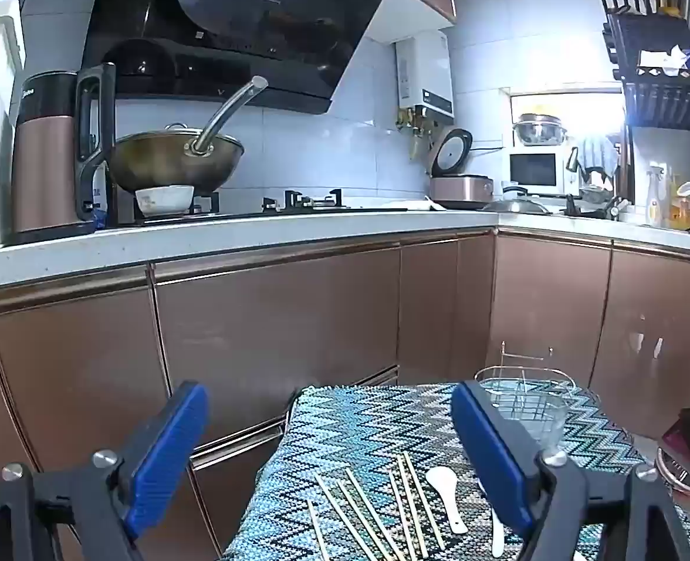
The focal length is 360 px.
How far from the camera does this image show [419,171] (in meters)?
1.82

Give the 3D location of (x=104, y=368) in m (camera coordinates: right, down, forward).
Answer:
(-0.344, 0.127, 0.423)

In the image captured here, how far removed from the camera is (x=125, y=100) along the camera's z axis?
0.82 m

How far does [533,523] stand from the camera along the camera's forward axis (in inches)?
2.41

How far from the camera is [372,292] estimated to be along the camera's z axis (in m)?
0.81

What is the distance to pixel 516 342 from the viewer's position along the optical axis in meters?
1.27

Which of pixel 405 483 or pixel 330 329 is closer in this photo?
pixel 405 483

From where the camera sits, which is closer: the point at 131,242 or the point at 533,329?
the point at 131,242

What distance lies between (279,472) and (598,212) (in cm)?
155.9

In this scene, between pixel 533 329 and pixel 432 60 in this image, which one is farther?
pixel 432 60

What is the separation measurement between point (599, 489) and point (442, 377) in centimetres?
112.7

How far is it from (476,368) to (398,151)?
3.531 ft

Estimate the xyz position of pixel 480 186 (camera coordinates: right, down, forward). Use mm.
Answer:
(658, -454, 1613)

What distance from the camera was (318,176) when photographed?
1.37m

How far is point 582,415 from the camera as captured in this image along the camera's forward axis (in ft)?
1.75

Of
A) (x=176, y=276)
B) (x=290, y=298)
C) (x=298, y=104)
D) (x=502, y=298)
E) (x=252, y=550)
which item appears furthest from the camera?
(x=502, y=298)

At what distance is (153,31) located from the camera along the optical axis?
674mm

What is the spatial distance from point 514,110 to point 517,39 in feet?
1.40

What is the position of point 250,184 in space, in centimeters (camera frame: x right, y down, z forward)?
(-32.1, -33.0, 117.6)

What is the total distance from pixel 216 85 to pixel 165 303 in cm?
79.6

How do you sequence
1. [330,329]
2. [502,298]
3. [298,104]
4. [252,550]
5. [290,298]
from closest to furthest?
[252,550]
[290,298]
[330,329]
[298,104]
[502,298]

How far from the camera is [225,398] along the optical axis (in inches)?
22.80

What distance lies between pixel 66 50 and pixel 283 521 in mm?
1229
